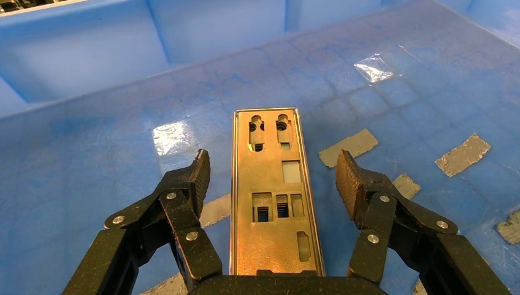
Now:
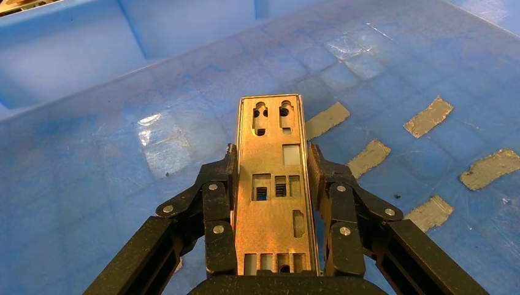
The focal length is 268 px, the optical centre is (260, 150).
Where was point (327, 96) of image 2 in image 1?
[355, 121]
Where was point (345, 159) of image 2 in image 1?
hidden
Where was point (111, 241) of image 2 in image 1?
hidden
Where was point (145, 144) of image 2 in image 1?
[160, 154]
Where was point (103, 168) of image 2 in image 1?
[115, 175]
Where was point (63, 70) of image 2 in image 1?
[85, 68]
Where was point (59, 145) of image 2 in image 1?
[72, 145]
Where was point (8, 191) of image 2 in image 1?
[17, 189]
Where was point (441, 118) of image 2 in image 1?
[477, 157]
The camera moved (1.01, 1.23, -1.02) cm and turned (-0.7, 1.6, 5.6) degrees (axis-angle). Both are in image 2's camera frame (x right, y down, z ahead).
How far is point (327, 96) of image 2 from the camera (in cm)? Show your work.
Match in image 1: (355, 121)
Lens distortion: small
Without the rotation = (355, 121) rotated by (0.7, -1.6, -5.6) degrees = (343, 109)
Disparity in x = 343 - 327 = 16 px
Pixels from centre = 343 - 260 = 83 px
Depth = (focal length · move right - pixels from centre · move ahead) / disparity = (268 · 1.01 - 83 · (-1.02)) / 16 = (270.68 - (-84.66)) / 16 = 355.34 / 16 = 22.2 cm
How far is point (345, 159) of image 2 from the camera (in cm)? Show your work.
Match in image 1: hidden, so can't triangulate
Depth ≈ 18.6 cm
